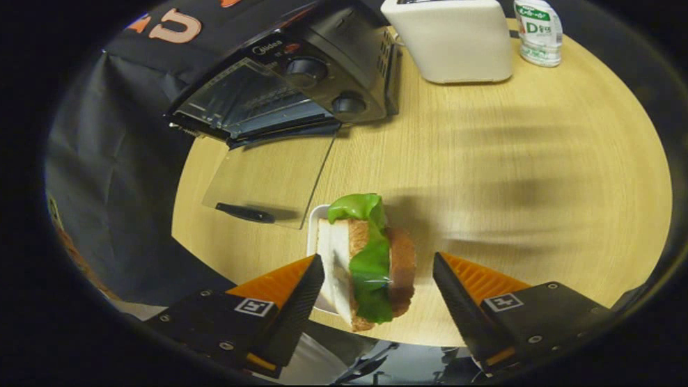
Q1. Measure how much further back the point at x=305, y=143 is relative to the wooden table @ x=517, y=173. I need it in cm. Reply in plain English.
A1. That's about 16.6cm.

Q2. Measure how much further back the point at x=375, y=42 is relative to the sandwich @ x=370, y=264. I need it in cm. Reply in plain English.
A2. That's about 9.0cm.

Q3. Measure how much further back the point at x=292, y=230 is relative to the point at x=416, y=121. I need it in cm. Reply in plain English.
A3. That's about 5.8cm.

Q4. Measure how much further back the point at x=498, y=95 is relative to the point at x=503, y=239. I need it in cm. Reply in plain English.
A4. That's about 3.2cm.

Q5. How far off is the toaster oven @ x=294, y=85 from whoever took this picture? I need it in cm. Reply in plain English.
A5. Close to 18.3cm.

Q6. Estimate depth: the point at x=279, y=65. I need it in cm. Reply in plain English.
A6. Depth: 16.1cm.

